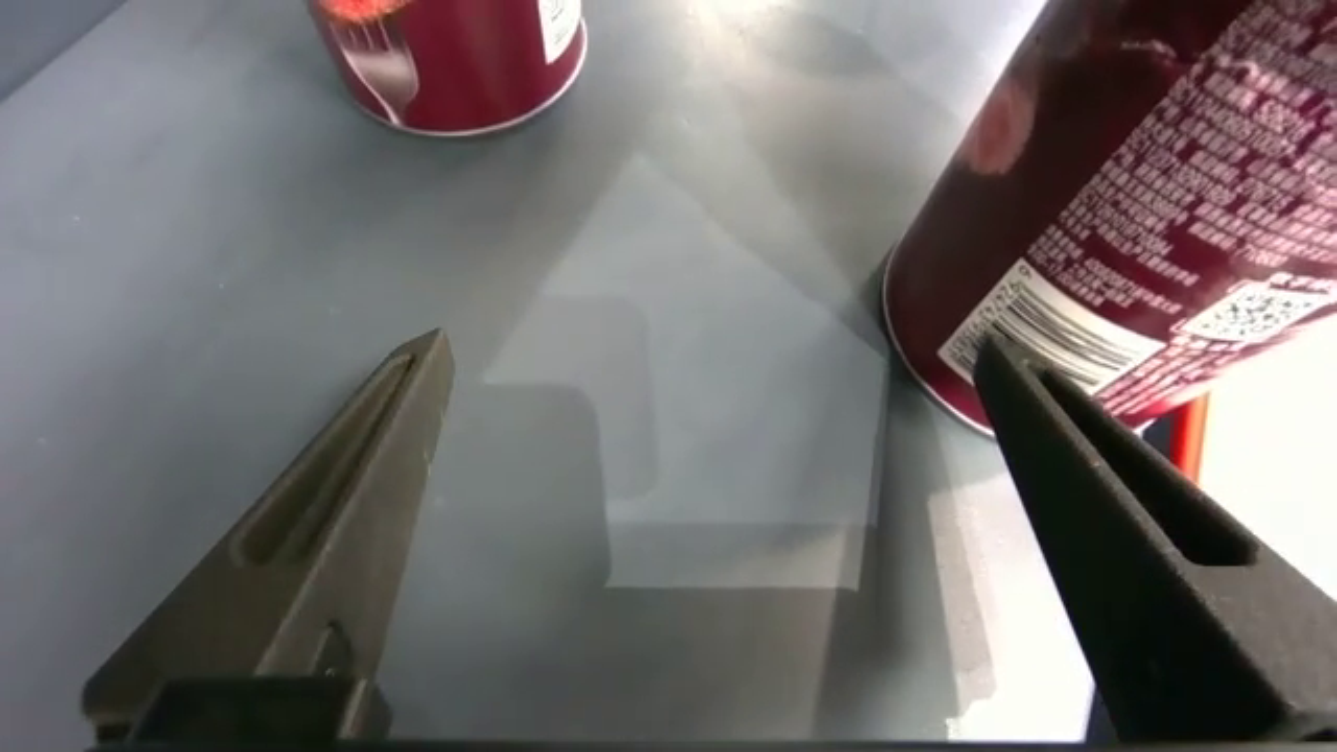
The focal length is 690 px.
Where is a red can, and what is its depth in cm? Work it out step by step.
Position in the image: (456, 65)
Edges: (339, 67), (579, 67)
Size in pixels = 579 - 339 = 240 px
Actual size ≈ 5.6 cm
Depth = focal length · actual size / size in pixels = 690 · 5.6 / 240 = 16.1 cm
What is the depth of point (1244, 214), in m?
0.079
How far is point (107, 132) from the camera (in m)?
0.168
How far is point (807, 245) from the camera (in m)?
0.157
